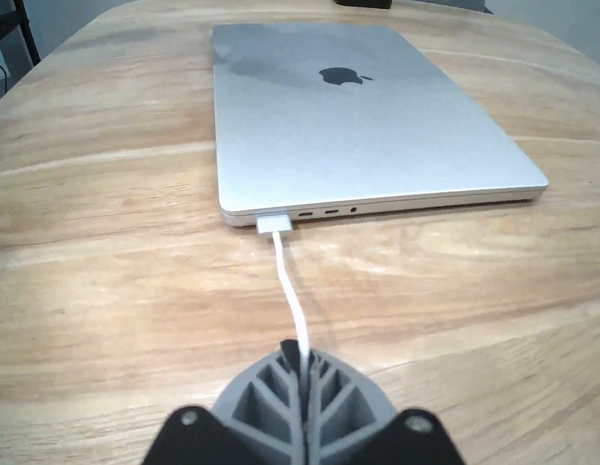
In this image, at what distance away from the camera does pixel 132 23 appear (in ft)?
1.41

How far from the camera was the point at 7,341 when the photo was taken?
0.429ft

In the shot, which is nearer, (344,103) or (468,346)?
(468,346)

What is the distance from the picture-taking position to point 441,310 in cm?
15.7

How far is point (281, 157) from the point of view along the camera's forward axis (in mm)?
204

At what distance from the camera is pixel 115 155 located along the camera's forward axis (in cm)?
22.4

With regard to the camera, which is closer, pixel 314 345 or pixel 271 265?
pixel 314 345

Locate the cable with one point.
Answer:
(288,291)

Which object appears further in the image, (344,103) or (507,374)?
(344,103)

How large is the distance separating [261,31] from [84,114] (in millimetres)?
206

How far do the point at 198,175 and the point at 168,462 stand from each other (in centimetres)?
18.1

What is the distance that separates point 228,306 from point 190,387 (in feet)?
0.13

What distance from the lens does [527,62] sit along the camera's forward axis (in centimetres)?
44.0

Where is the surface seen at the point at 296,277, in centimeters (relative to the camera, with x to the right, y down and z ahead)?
(-0.2, 2.2, 16.5)

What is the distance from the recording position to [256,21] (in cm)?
43.8

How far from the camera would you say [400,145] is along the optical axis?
8.64 inches

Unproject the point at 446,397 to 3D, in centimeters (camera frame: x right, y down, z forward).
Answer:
(6.3, 7.0, 12.8)

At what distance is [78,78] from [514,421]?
1.445 ft
